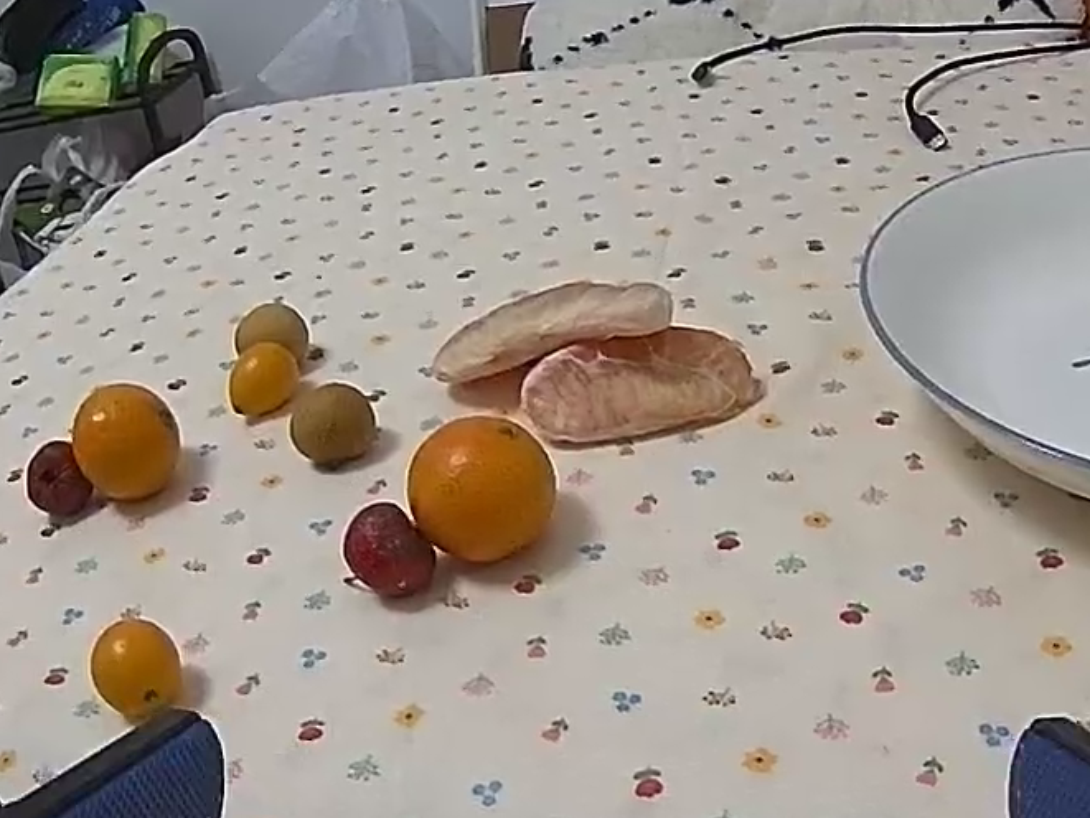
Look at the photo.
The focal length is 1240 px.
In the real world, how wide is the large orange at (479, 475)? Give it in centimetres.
Close to 4.1 centimetres.
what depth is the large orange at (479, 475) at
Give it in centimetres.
Approximately 33.5 centimetres.
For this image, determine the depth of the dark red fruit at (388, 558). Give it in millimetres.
It's 333 millimetres away.
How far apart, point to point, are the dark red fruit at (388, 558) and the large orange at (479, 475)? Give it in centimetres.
roughly 3.4 centimetres
